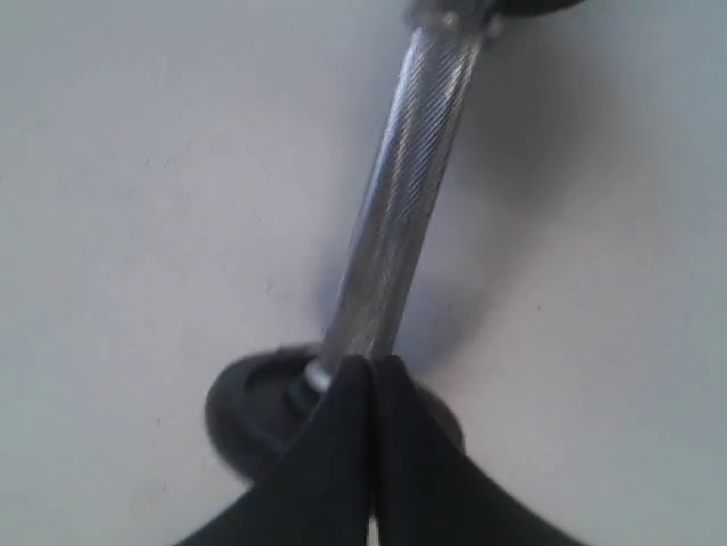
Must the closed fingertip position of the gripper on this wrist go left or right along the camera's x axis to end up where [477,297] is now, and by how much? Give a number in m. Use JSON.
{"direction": "right", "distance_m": 0.047}

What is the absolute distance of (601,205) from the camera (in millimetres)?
222

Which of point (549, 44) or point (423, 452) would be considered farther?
point (549, 44)

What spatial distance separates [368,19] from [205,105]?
0.09 meters

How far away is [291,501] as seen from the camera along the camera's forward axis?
68mm

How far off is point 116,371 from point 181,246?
75mm

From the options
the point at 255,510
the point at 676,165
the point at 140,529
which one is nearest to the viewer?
the point at 255,510

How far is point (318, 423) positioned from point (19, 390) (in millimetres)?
286

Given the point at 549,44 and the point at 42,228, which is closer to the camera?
the point at 549,44

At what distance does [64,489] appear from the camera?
0.30m

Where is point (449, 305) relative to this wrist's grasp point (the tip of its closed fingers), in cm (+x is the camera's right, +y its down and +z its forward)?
(3.6, -0.7, 11.9)

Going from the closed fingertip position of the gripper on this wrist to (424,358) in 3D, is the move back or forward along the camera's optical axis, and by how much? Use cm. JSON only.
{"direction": "forward", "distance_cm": 12.4}

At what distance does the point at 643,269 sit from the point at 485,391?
80 millimetres

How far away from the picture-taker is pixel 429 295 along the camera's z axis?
0.24 m

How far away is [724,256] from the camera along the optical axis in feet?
0.69

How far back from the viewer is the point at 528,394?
0.23m

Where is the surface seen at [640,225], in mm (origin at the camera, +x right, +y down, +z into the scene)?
(108, -8, 218)

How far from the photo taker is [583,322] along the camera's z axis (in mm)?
226

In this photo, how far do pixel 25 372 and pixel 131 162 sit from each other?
0.13m

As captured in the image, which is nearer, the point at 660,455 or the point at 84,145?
the point at 660,455

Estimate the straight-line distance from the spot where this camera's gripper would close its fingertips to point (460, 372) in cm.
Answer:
12.9

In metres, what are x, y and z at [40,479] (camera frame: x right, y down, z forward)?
(-0.173, 0.125, 0.304)

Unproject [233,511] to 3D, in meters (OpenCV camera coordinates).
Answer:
(-0.015, 0.031, 0.066)

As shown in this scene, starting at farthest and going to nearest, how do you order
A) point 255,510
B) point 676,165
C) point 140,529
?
point 140,529 > point 676,165 > point 255,510

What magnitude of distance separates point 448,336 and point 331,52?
13.5 cm

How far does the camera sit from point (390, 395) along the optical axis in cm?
9.6

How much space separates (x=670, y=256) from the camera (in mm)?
216
